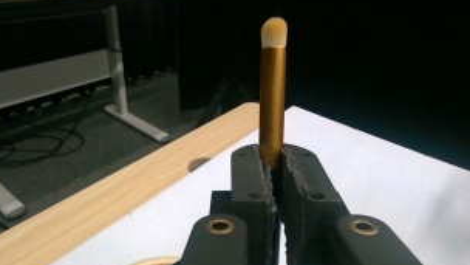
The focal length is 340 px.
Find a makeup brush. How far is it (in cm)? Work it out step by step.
Pixel: (274, 30)
Edge pixels: (269, 164), (274, 17)
Size in pixels = √((274 - 269)² + (164 - 17)²) = 147 px
Physical size ≈ 4.0 cm
Distance = focal length × physical size / size in pixels = 340 × 4.0 / 147 = 9.3 cm
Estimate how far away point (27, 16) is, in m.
0.925
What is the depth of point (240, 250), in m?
0.062
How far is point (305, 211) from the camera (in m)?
0.076
